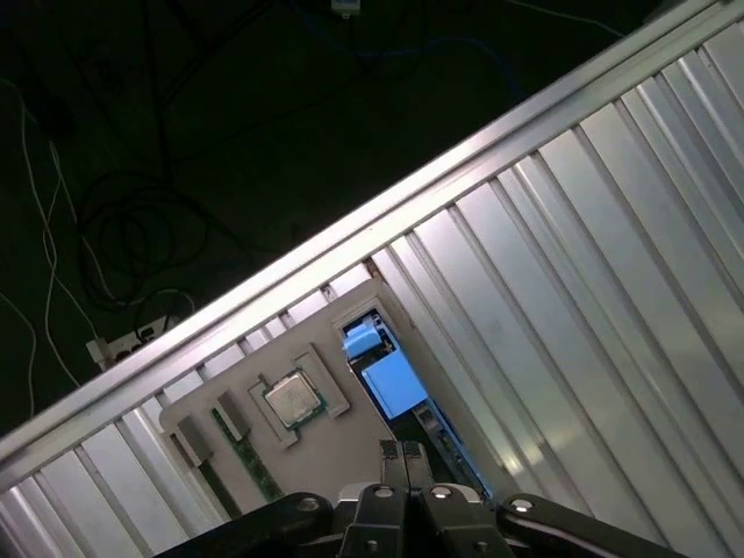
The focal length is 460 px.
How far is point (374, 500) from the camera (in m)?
0.10
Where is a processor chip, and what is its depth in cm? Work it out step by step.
Pixel: (293, 398)
Opposite edges: (280, 382), (307, 419)
Size in the image = sqrt((307 - 280)^2 + (419 - 382)^2) = 46 px
Actual size ≈ 3.5 cm
Depth = focal length * actual size / size in the image = 460 * 3.5 / 46 = 35.0 cm
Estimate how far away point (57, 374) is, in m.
1.21
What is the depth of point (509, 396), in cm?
37.2
